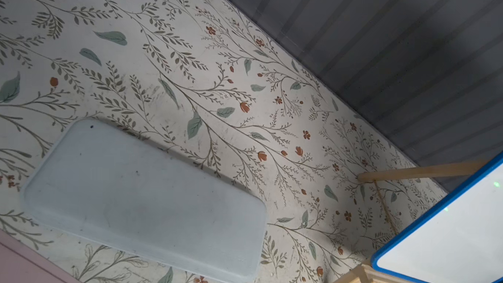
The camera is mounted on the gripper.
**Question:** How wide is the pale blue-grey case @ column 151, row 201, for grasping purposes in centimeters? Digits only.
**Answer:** 9.6

